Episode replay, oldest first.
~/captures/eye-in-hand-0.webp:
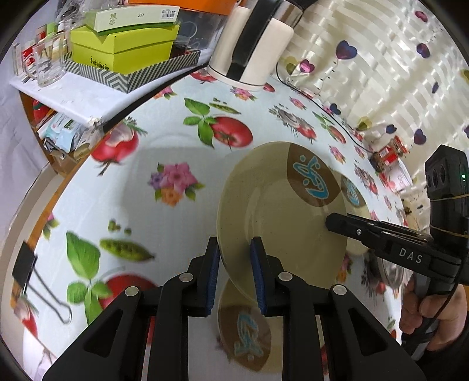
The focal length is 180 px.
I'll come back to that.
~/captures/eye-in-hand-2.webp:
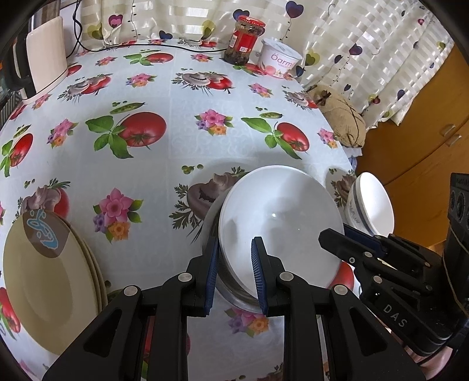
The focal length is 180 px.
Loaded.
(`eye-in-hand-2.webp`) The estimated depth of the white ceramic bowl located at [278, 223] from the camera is 17.7 centimeters.
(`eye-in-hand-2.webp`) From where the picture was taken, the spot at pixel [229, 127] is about 25.3 centimeters away.
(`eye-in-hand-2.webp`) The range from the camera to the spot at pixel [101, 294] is 10.9 centimeters.
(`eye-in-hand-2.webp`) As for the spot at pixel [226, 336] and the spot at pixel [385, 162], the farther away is the spot at pixel [385, 162].
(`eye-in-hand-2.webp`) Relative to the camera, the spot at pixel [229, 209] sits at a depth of 13.4 centimeters.
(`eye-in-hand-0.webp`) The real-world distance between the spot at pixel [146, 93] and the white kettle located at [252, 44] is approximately 19.8 centimeters.
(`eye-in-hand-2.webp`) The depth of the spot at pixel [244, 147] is 24.6 centimeters.
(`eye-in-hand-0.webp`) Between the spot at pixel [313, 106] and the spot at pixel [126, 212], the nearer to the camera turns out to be the spot at pixel [126, 212].
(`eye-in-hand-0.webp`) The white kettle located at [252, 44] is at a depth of 20.8 centimeters.
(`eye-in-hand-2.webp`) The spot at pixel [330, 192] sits 26.5 centimeters from the camera.
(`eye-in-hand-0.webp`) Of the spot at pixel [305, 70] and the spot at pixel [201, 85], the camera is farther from the spot at pixel [305, 70].
